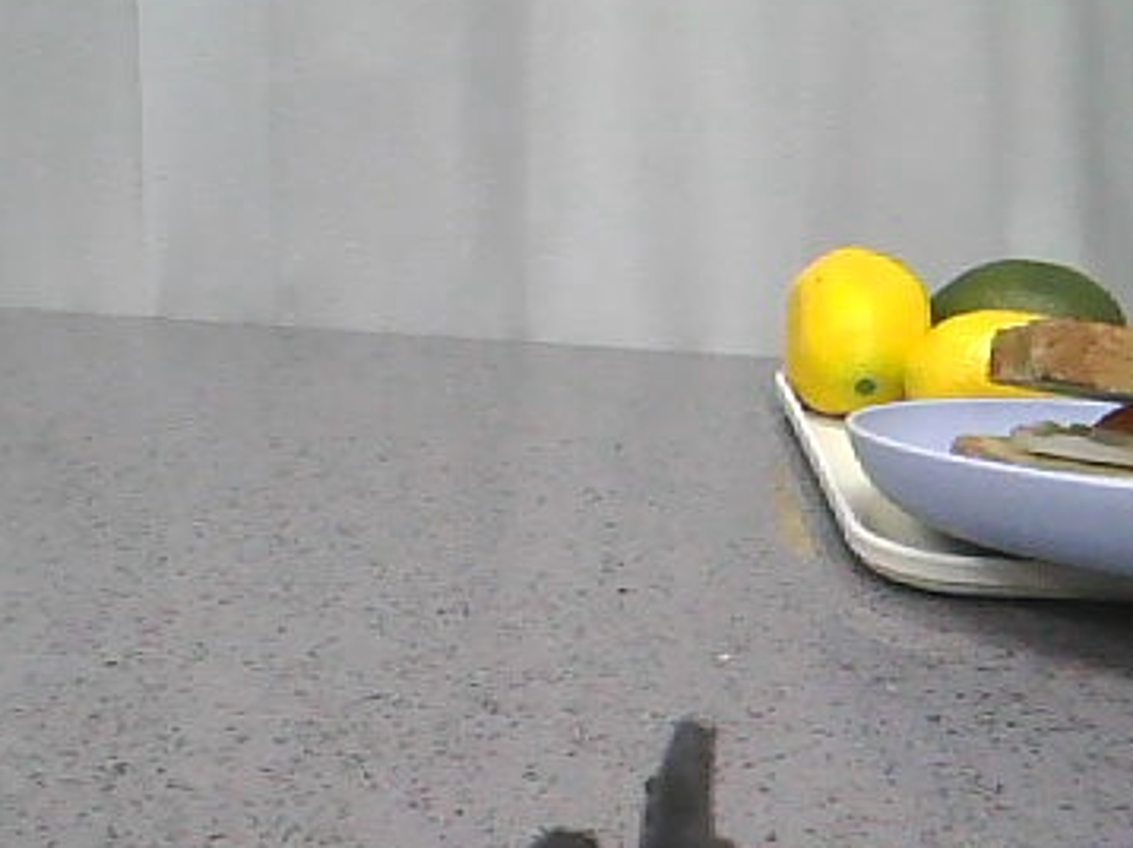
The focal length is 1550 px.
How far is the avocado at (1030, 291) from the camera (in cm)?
62.7
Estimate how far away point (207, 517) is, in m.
0.50
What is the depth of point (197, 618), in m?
0.42
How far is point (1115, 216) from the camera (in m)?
0.76
